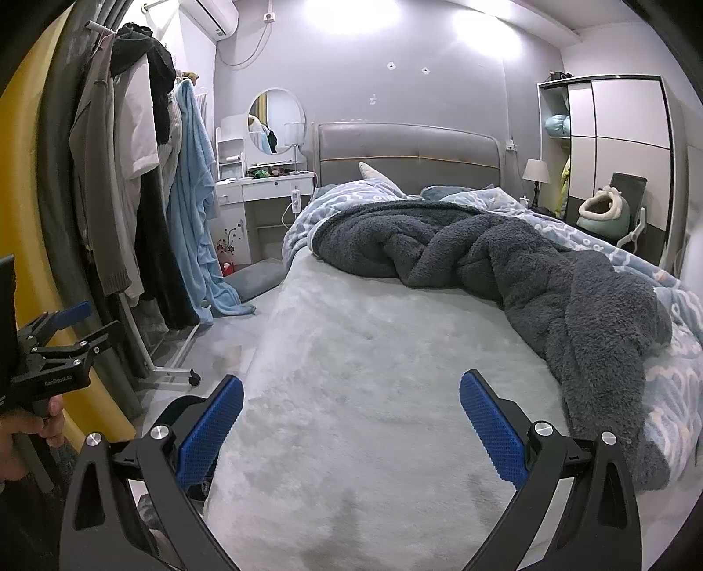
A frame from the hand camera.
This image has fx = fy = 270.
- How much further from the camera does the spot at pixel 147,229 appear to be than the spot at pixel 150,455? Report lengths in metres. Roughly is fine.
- 0.5 m
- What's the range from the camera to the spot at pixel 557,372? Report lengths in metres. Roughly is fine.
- 0.3 m
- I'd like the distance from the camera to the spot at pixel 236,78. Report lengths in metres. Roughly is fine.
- 1.5 m
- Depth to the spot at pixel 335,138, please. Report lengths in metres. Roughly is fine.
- 1.7 m
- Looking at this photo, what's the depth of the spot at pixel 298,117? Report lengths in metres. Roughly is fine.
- 1.7 m
